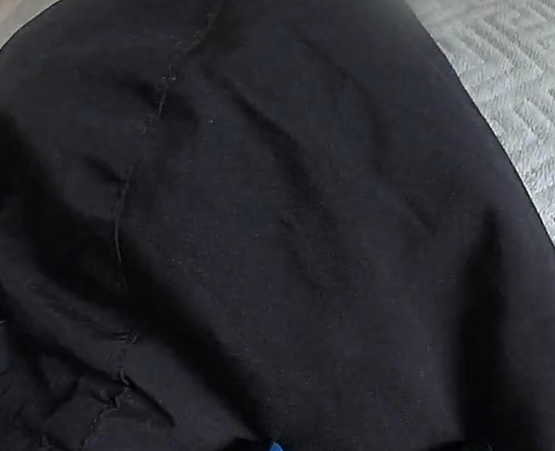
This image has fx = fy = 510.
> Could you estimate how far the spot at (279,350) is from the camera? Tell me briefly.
Looking through the camera, the spot at (279,350) is about 116 millimetres away.
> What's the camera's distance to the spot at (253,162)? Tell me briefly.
The depth of the spot at (253,162) is 130 millimetres.
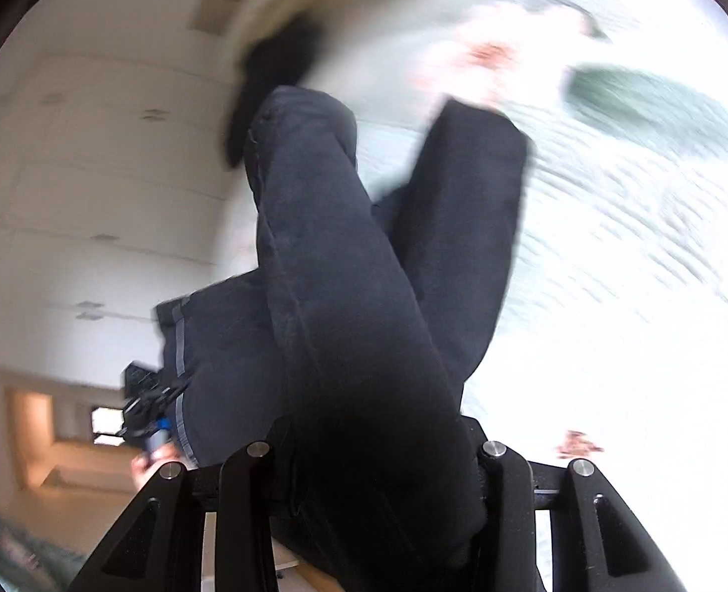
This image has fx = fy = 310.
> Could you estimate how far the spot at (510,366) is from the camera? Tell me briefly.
Looking through the camera, the spot at (510,366) is about 187 millimetres away.
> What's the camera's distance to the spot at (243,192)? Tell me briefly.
The depth of the spot at (243,192) is 842 millimetres.
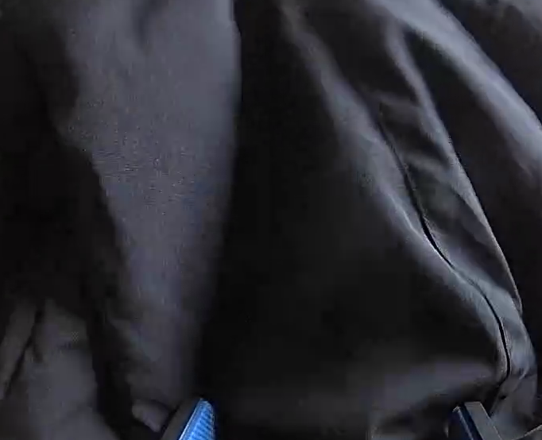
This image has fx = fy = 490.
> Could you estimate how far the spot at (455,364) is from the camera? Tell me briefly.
Looking through the camera, the spot at (455,364) is about 104 millimetres away.
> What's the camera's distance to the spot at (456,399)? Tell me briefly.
The depth of the spot at (456,399) is 103 millimetres.
